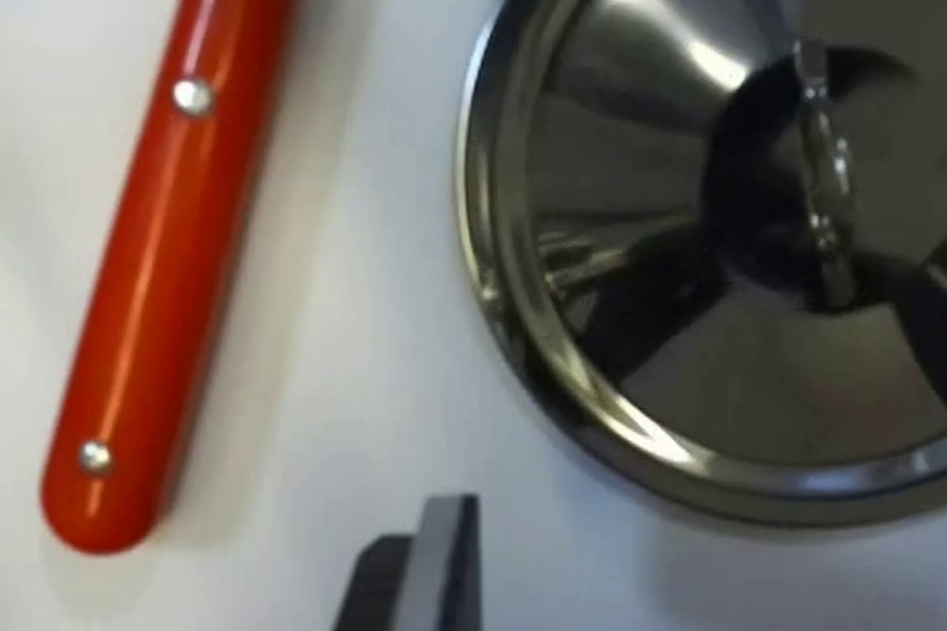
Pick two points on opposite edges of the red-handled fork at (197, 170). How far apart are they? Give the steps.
Real size ≈ 1.6 cm
Opposite edges: (134, 153), (256, 187)
Size in pixels = √((256 − 134)² + (187 − 153)²) = 127 px
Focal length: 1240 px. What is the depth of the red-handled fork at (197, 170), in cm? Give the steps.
Distance = focal length × real size / size in pixels = 1240 × 1.6 / 127 = 15.6 cm
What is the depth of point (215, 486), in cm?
18.6
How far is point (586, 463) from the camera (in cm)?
18.3
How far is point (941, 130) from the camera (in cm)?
16.5
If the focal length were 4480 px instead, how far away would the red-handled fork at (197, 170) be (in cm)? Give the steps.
Distance = focal length × real size / size in pixels = 4480 × 1.6 / 127 = 56.4 cm
